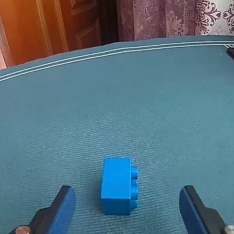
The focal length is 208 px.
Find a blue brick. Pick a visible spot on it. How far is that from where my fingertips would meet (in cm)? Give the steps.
Where the fingertips would meet: at (126, 190), depth ~ 13.1 cm
Blue brick: at (118, 191), depth ~ 13.2 cm
Forward = object depth - fingertip depth = 13.2 - 13.1 = 0.1 cm
Right of the fingertips ~ -0.5 cm
Down from the fingertips ~ 0.1 cm
Distance = sqrt(forward**2 + right**2 + down**2) = sqrt(0.1**2 + (-0.5)**2 + 0.1**2) = 0.5 cm
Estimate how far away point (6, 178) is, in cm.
17.3
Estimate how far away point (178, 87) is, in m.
0.256
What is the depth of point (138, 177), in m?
0.170
